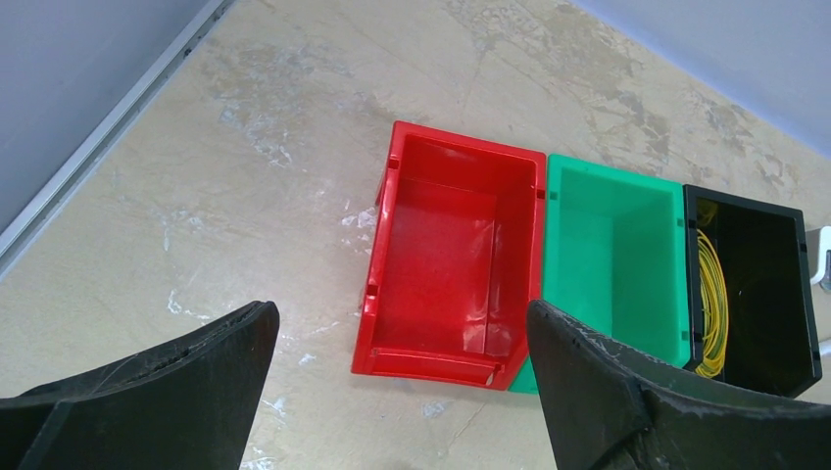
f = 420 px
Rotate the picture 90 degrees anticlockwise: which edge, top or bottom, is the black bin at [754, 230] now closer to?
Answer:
top
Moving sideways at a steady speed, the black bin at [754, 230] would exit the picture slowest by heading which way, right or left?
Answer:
left
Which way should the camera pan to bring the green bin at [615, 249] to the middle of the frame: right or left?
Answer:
right
